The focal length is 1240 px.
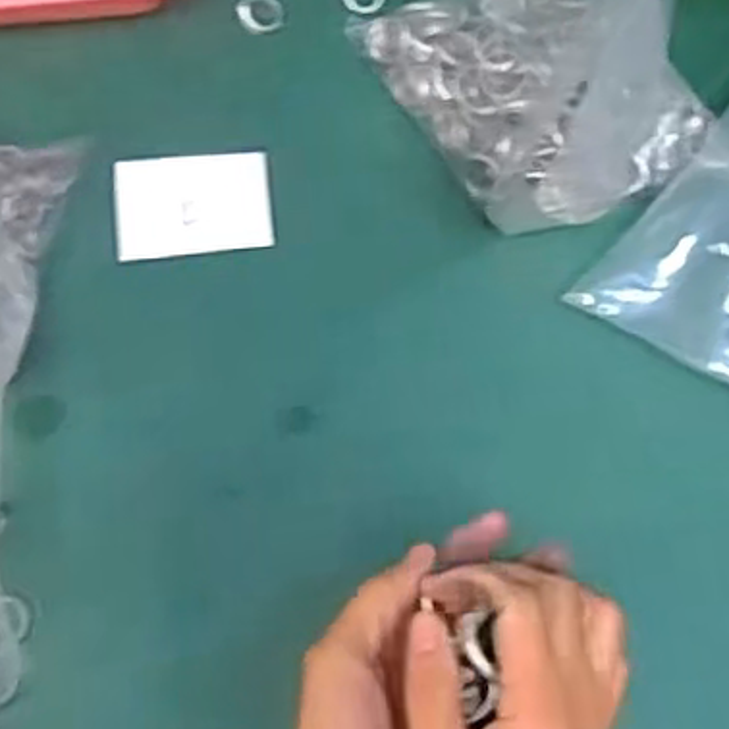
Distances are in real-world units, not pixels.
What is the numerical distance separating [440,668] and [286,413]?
20.4 centimetres

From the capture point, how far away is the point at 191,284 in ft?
2.012

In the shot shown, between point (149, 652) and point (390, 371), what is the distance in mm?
170

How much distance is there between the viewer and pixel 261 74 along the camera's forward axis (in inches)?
24.79

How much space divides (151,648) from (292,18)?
321 millimetres

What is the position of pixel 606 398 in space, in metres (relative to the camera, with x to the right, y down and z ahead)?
(0.112, 0.014, 0.583)

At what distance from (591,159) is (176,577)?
27.9cm

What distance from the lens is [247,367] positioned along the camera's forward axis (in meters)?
0.607

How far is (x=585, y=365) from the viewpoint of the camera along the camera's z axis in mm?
585

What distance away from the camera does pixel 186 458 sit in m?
0.596

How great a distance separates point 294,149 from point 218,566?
0.209 m

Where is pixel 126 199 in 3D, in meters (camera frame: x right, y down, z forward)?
(-0.120, -0.084, 0.616)

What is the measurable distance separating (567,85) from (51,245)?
0.265 metres

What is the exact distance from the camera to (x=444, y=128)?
0.613m

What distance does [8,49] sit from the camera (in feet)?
2.044

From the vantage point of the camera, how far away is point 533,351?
59.0 centimetres

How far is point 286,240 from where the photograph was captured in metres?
0.618

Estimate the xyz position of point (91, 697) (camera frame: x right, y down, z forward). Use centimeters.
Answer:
(-12.2, 14.6, 56.9)
